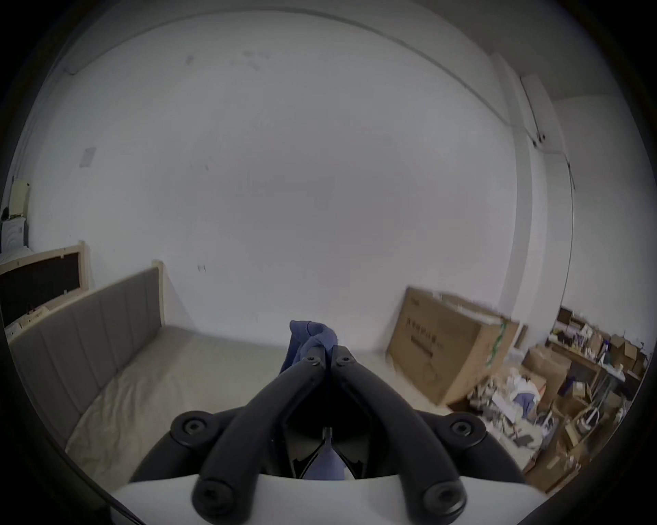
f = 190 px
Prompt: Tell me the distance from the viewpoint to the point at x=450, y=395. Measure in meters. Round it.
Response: 0.67

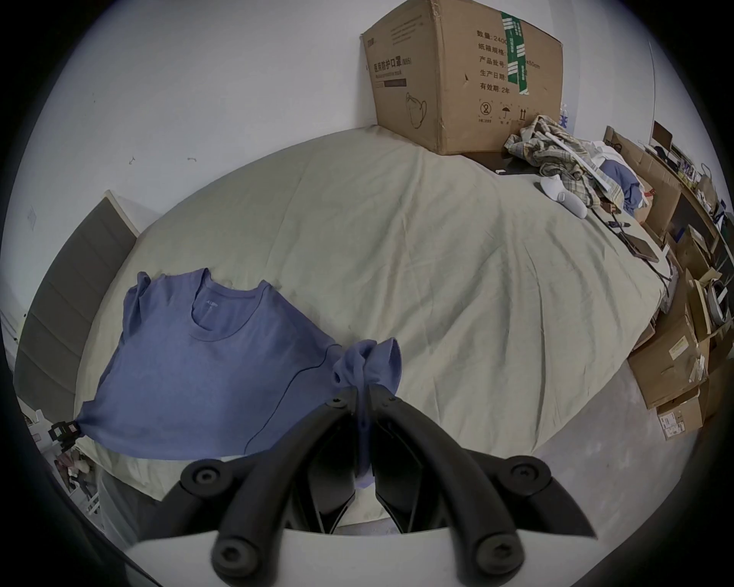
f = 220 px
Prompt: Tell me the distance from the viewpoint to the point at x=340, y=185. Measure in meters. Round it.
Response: 0.44

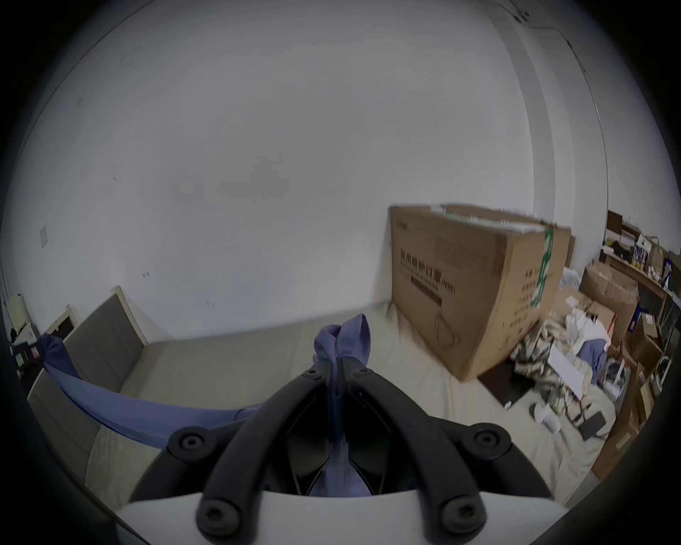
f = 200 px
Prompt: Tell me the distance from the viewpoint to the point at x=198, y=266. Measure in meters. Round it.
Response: 0.75

